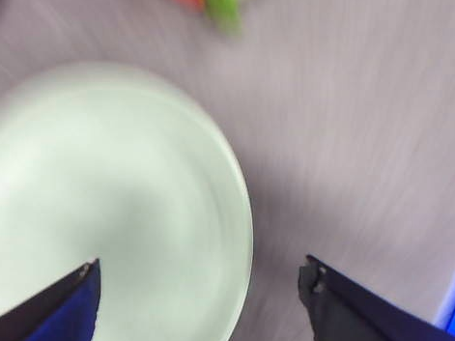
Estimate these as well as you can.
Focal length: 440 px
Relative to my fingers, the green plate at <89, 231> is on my left.
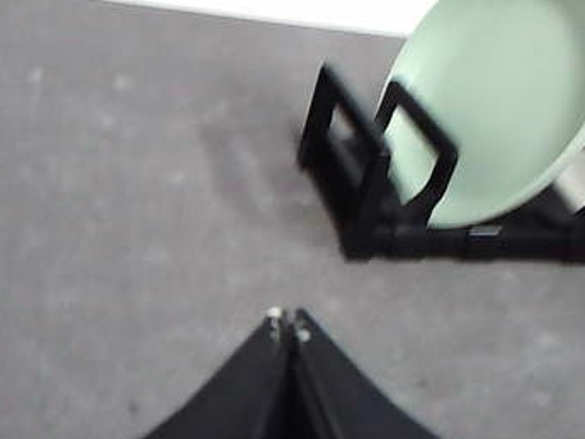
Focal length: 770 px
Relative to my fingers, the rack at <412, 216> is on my right.
